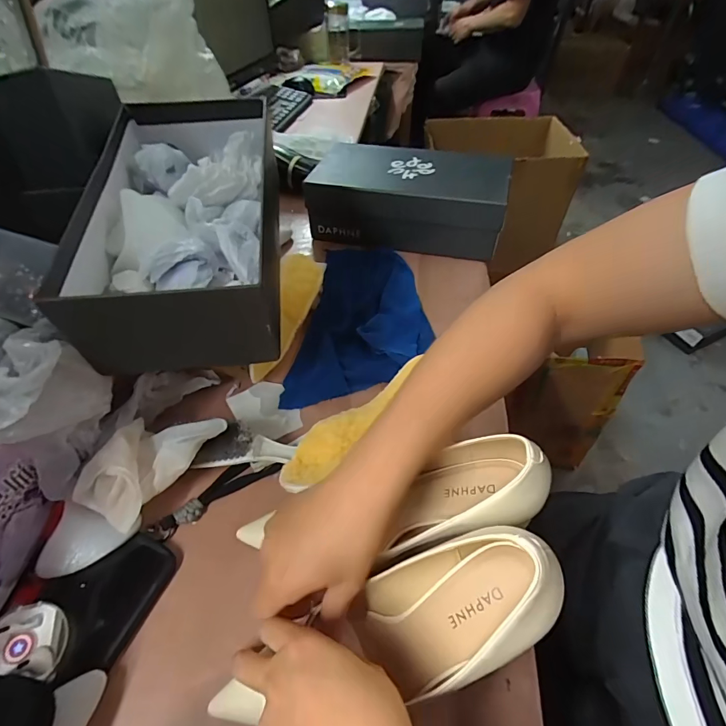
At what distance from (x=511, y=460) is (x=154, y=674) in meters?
0.309

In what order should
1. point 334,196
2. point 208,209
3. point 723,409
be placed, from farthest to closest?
point 723,409 > point 334,196 > point 208,209

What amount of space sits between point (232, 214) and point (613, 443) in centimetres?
132.0

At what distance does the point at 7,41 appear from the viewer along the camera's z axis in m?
0.333

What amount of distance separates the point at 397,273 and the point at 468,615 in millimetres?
459

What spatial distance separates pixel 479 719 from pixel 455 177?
2.088ft

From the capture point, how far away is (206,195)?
0.413 m

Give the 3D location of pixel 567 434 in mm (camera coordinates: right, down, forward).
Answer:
(551, 193, 1086)

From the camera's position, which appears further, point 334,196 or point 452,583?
point 334,196

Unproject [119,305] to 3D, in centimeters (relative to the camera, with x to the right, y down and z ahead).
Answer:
(-17.1, -4.0, 27.9)

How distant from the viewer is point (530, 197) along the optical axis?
5.246ft

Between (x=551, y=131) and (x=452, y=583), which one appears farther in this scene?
(x=551, y=131)

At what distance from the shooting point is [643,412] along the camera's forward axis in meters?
1.406

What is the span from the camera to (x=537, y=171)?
1.480 m

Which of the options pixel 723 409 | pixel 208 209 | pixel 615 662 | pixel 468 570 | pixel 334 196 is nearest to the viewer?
pixel 468 570

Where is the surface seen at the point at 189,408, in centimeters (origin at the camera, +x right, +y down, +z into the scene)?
(-19.7, 5.1, 44.9)

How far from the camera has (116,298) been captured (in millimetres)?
275

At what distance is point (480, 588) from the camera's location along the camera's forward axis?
0.244 meters

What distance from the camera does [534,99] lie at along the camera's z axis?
2.234m

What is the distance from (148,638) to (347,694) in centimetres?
20.1

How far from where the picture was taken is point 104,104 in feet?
1.424

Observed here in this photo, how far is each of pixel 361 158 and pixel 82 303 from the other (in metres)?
0.506

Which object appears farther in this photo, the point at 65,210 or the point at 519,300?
the point at 65,210
